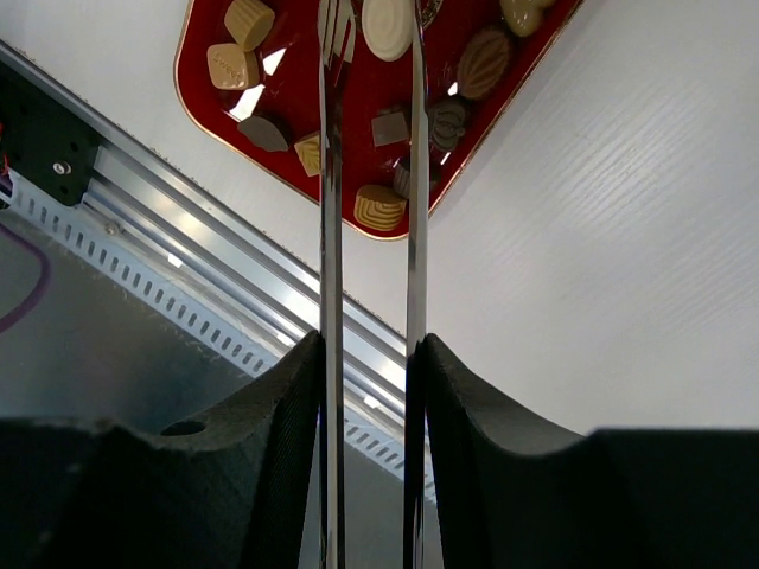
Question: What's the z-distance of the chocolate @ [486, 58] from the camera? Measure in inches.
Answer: ~8.6 inches

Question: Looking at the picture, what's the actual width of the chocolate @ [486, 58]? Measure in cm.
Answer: ~2.0 centimeters

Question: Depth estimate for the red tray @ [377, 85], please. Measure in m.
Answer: ~0.251 meters

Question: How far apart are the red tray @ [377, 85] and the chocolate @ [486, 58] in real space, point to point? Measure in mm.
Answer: ~61 millimeters

